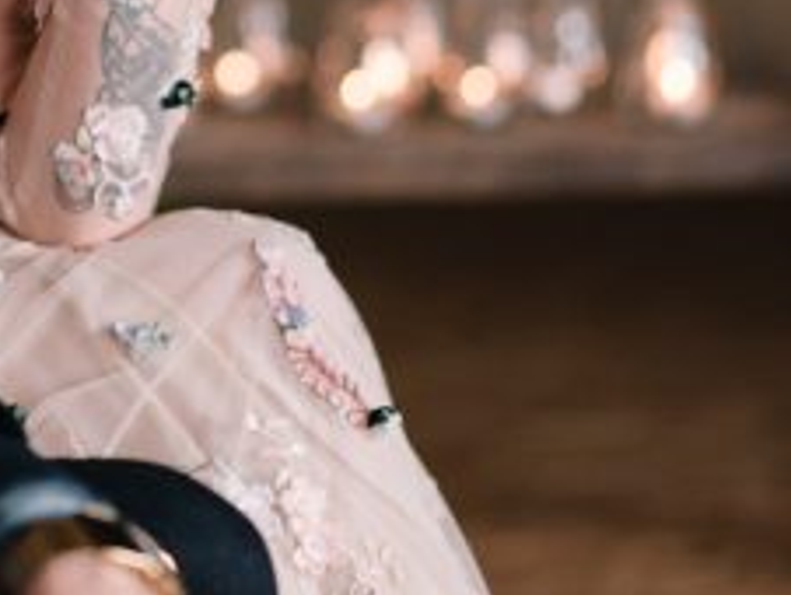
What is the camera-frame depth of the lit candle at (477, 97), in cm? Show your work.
Edges: (441, 94), (514, 94)
Real span across the view ≈ 15.9 cm
Apparent span = 514 - 441 = 73 px
Focal length ≈ 3190 px
Depth = focal length * real span / apparent span = 3190 * 15.9 / 73 = 694.8 cm
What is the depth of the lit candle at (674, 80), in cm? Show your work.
Edges: (677, 28), (677, 122)
Real span across the view ≈ 20.4 cm
Apparent span = 122 - 28 = 94 px
Depth = focal length * real span / apparent span = 3190 * 20.4 / 94 = 692.3 cm
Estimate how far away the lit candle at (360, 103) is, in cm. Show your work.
Edges: (335, 87), (399, 114)
Real span across the view ≈ 15.0 cm
Apparent span = sqrt((399 - 335)^2 + (114 - 87)^2) = 69 px
Depth = focal length * real span / apparent span = 3190 * 15.0 / 69 = 693.5 cm
